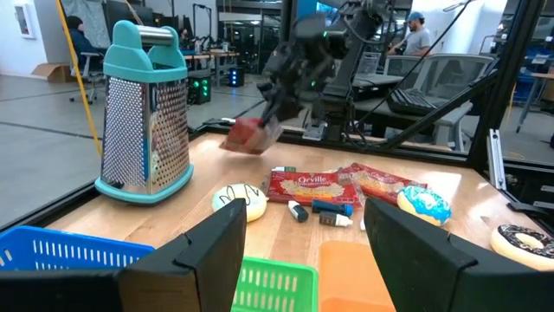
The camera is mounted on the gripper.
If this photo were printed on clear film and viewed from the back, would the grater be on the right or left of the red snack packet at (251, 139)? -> right
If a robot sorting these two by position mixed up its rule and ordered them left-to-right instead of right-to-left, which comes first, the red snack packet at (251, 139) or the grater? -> the grater
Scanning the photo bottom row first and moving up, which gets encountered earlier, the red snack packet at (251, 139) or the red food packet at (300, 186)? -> the red food packet
